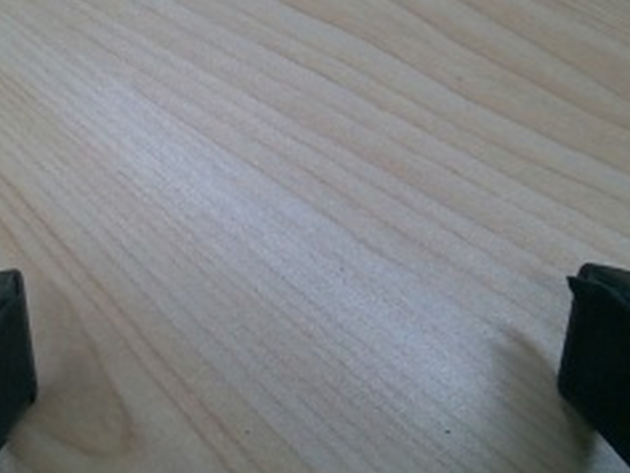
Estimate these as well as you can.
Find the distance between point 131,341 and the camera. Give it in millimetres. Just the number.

96

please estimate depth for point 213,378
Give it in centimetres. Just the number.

9.5

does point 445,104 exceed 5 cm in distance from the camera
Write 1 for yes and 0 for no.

1

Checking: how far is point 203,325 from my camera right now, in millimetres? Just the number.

99

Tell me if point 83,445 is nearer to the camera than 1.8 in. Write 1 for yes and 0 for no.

0

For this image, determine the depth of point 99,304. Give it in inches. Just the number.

3.9

